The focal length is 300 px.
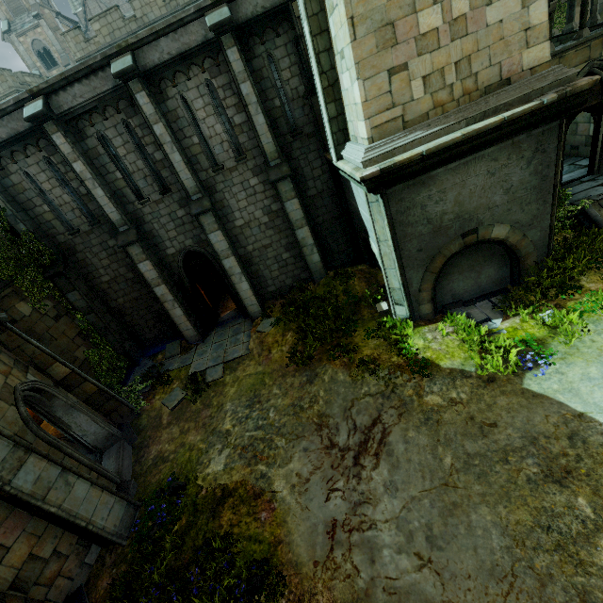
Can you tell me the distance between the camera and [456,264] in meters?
9.10

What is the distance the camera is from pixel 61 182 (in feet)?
36.8

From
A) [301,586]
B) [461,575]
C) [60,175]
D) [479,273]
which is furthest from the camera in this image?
[60,175]

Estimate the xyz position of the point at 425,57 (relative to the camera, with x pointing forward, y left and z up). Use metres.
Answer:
(6.55, -2.69, 5.31)

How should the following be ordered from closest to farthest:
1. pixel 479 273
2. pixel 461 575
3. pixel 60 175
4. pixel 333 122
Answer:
1. pixel 461 575
2. pixel 333 122
3. pixel 479 273
4. pixel 60 175

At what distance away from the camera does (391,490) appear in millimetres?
6367

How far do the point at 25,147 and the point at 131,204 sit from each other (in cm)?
358

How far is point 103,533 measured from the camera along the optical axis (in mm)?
7176

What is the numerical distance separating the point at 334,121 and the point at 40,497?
455 inches

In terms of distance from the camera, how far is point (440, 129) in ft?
22.7

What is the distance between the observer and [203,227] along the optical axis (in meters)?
11.7

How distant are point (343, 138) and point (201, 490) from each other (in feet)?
34.6

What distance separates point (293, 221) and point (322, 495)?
9.09 metres

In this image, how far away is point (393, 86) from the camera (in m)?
6.75

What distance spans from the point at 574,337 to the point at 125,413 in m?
14.1

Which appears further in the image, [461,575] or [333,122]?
[333,122]

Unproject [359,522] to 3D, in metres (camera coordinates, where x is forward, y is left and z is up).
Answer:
(6.12, -1.18, -4.48)

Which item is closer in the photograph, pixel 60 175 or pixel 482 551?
pixel 482 551

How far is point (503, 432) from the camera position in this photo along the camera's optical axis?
6.43m

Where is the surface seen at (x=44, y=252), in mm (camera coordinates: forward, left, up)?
(11820, 10066, 1939)

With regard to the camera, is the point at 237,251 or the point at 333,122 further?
the point at 237,251

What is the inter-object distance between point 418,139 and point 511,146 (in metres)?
2.29

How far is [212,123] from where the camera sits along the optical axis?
35.1ft
